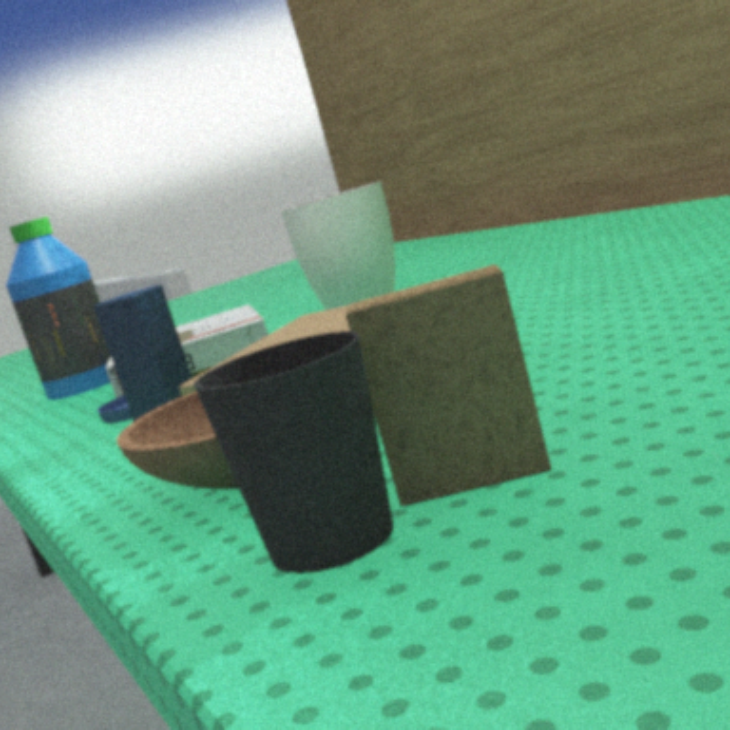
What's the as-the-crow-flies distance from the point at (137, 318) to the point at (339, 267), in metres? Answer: 0.243 metres
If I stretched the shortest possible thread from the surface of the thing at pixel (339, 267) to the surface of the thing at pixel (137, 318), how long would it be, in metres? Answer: 0.209 metres
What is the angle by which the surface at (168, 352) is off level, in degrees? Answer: 90°
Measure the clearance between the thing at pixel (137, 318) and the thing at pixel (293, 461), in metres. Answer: 0.209 metres
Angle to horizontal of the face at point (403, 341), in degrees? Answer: 90°
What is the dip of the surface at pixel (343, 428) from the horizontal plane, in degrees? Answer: 85°
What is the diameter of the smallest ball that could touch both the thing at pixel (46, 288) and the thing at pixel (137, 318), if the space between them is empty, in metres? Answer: 0.182 metres
